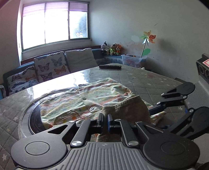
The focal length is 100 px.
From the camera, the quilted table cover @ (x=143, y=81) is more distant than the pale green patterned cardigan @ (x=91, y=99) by 13.9 cm.
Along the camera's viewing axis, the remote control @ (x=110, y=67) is 69.9 cm out.
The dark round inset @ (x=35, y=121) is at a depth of 23.5 cm.
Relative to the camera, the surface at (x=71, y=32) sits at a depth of 237.1 cm.
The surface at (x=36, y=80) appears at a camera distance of 135.8 cm.
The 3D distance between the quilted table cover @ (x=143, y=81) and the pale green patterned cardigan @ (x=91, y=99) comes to 29.7 cm.
